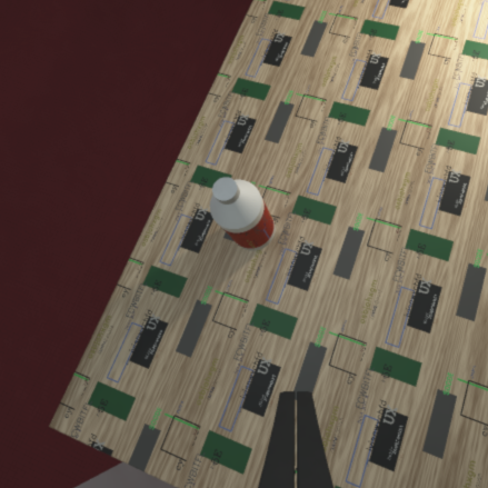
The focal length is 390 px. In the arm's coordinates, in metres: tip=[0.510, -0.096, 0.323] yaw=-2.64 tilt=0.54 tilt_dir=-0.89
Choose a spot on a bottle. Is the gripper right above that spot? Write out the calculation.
Bottle: at (241, 213)
Where the gripper would land: (325, 362)
Gap right in the picture ≈ -0.097 m
Gap up in the picture ≈ 0.180 m
Picture right, in the arm's axes = (cos(yaw), sin(yaw)) = (cos(-2.64), sin(-2.64)) = (-0.877, -0.481)
Picture up, in the arm's axes = (-sin(yaw), cos(yaw)) = (0.481, -0.877)
Move = gap right × picture right + gap up × picture up = -0.097 × (-0.877, -0.481) + 0.180 × (0.481, -0.877) = (0.172, -0.111) m
New position = tip + move = (0.510, -0.096) + (0.172, -0.111) = (0.682, -0.207) m
Length of the move = √(0.172² + (-0.111)²) = 0.205 m
Lined up (within 0.02 m)? 0.205 ≥ 0.02, so no
